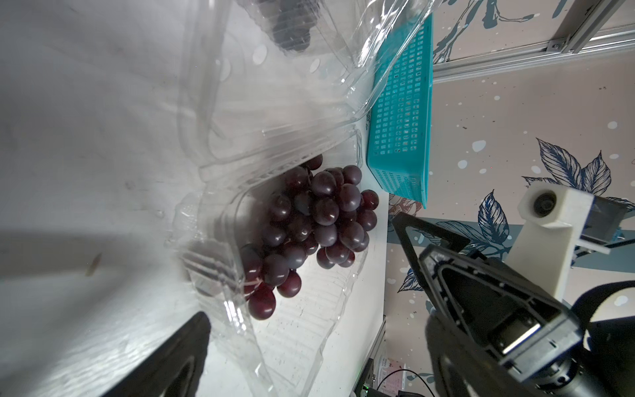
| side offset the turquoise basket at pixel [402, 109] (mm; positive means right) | +158 |
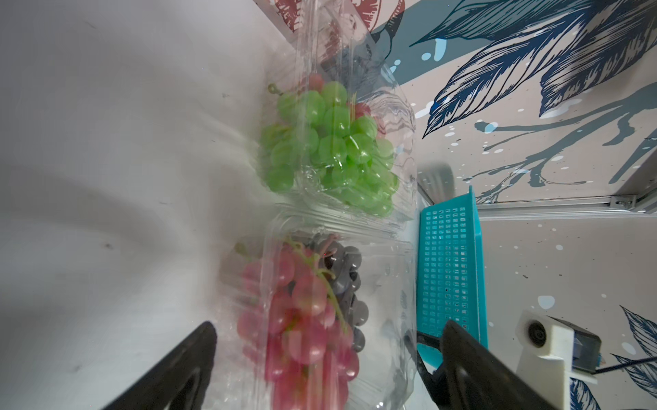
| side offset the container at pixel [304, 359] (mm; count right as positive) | -11 |
